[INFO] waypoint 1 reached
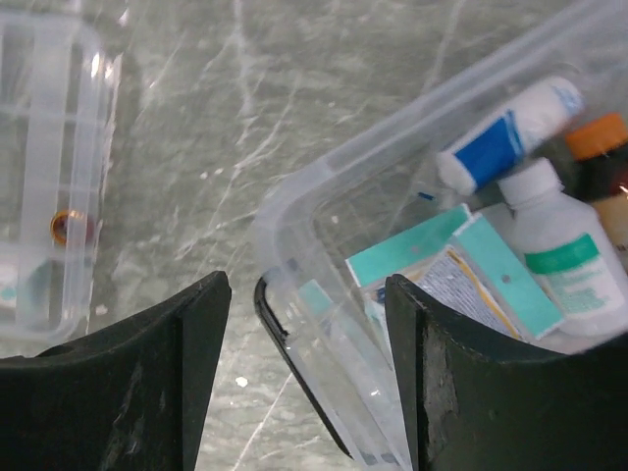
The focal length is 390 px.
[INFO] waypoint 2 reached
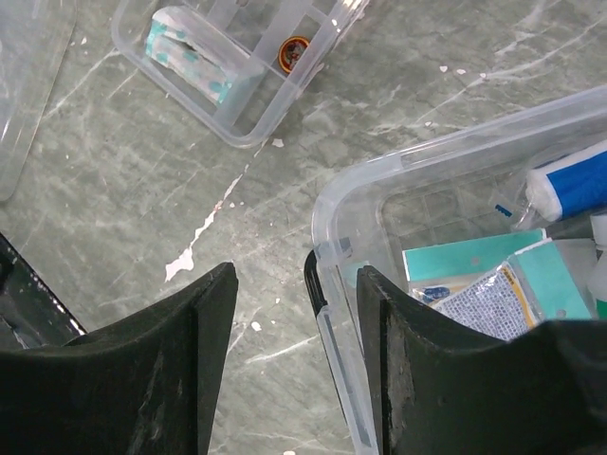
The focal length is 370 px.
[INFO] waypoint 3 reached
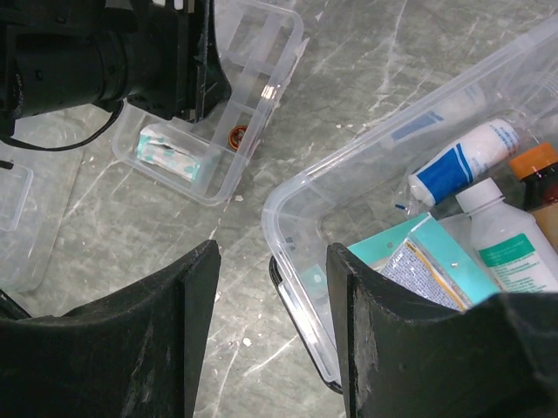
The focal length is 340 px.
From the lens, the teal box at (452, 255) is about 252 millimeters away.
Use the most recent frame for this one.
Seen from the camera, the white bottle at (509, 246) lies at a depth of 233 millimeters.
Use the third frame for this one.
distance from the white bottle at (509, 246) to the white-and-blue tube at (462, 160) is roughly 70 millimeters
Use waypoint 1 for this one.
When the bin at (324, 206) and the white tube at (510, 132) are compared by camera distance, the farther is the bin.
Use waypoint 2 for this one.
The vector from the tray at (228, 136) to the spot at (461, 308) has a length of 202 millimeters.
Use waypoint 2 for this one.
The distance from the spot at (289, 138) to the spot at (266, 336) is 152 millimeters.
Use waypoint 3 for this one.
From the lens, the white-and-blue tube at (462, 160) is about 259 millimeters away.
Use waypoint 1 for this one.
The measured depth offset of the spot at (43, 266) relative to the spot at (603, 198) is 54 millimeters.
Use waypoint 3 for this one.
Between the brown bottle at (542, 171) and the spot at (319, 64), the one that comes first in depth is the brown bottle at (542, 171).
